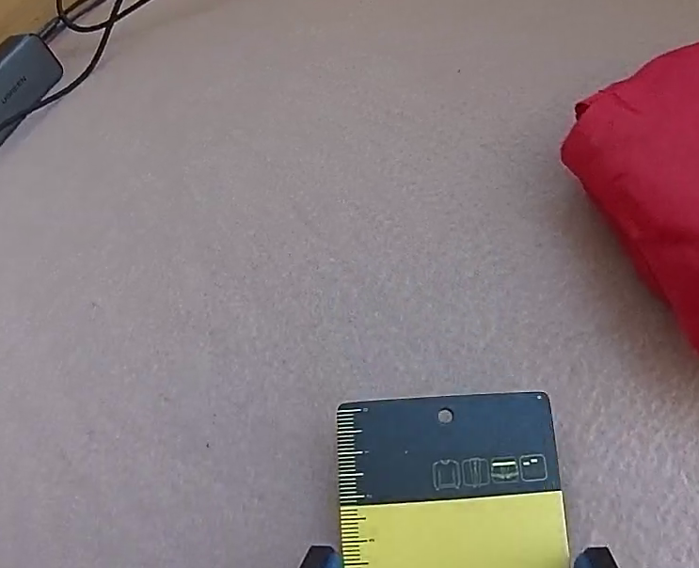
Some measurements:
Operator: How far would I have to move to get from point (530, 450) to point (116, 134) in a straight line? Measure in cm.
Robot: Looks like 22.6 centimetres.
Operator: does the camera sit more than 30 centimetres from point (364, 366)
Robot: No.
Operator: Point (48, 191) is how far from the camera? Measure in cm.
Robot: Maybe 24.4 centimetres.
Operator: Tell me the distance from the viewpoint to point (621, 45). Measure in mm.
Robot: Roughly 197 millimetres.
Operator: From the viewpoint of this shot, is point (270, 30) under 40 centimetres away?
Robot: Yes.
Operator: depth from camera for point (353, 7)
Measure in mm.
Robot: 252 millimetres.
